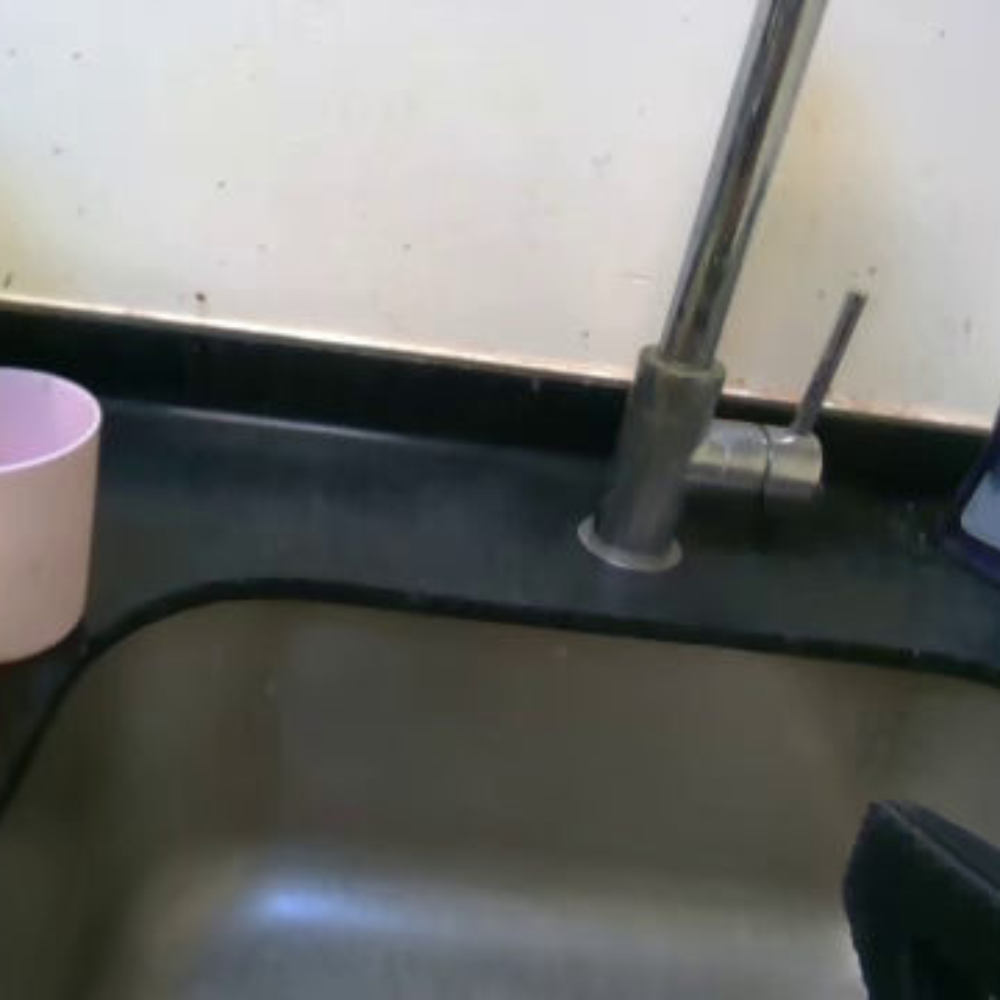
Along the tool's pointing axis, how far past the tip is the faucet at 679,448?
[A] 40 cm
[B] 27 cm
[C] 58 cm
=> B
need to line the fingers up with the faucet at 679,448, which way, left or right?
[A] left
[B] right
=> B
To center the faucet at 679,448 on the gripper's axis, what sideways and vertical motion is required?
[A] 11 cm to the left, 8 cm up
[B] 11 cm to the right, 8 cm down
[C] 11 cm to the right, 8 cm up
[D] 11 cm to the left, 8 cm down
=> B
